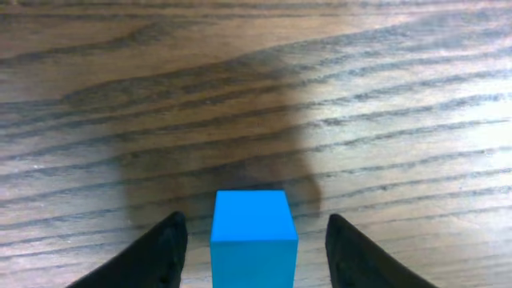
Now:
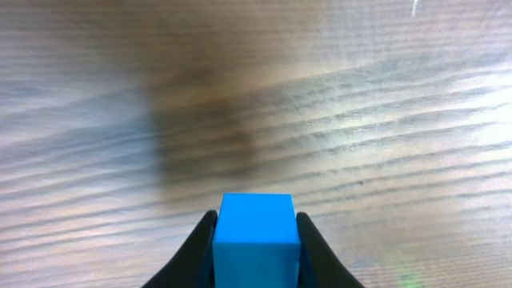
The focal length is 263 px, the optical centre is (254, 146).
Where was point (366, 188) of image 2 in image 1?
[390, 195]
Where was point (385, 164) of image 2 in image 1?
[417, 164]
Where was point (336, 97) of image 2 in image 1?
[358, 69]
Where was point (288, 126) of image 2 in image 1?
[290, 109]
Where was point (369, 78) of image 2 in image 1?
[404, 44]
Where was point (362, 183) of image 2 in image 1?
[385, 188]
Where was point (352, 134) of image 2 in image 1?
[377, 121]
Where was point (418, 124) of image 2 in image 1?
[464, 111]
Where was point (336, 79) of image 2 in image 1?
[360, 43]
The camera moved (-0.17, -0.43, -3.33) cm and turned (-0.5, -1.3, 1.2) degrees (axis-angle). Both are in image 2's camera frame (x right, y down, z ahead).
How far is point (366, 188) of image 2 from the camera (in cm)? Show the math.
Match in image 1: (390, 195)
Lens distortion: small
Without the rotation = (390, 195) rotated by (0.5, 1.3, -1.2) degrees = (398, 190)
Parallax in x = 398 - 366 = 32 px
Pixels from centre = 398 - 254 = 144 px
Depth = (focal length · move right - pixels from centre · move ahead) / parallax = (263 · (-0.17) - 144 · (-3.33)) / 32 = (-44.71 - (-479.52)) / 32 = 434.81 / 32 = 13.6 cm
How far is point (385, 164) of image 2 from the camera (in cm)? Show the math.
Match in image 1: (417, 164)
Lens distortion: small
Without the rotation = (417, 164) rotated by (0.5, 1.3, -1.2) degrees = (426, 158)
Parallax in x = 426 - 385 = 41 px
Pixels from centre = 426 - 254 = 172 px
Depth = (focal length · move right - pixels from centre · move ahead) / parallax = (263 · (-0.17) - 172 · (-3.33)) / 41 = (-44.71 - (-572.76)) / 41 = 528.05 / 41 = 12.9 cm
